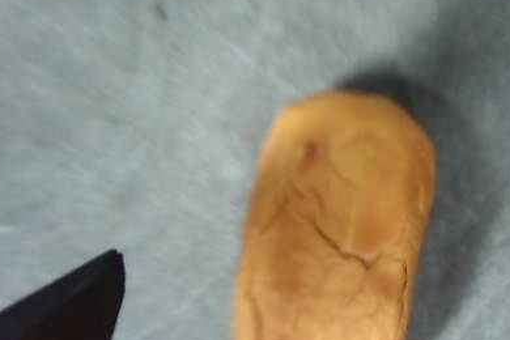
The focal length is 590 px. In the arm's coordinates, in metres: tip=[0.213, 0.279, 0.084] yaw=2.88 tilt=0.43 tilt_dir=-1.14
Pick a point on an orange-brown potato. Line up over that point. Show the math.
Orange-brown potato: pixel (341, 199)
Going straight down, the gripper lands at: (343, 252)
Gap right in the picture ≈ -0.001 m
Gap up in the picture ≈ 0.012 m
Picture right, in the arm's axes = (cos(yaw), sin(yaw)) = (cos(2.88), sin(2.88)) = (-0.966, 0.259)
Picture up, in the arm's axes = (-sin(yaw), cos(yaw)) = (-0.259, -0.966)
Move = gap right × picture right + gap up × picture up = -0.001 × (-0.966, 0.259) + 0.012 × (-0.259, -0.966) = (-0.002, -0.012) m
New position = tip + move = (0.213, 0.279) + (-0.002, -0.012) = (0.211, 0.267) m
Distance to move = √((-0.002)² + (-0.012)²) = 0.012 m
Lined up before moving (within 0.02 m)? 0.012 < 0.02, so yes
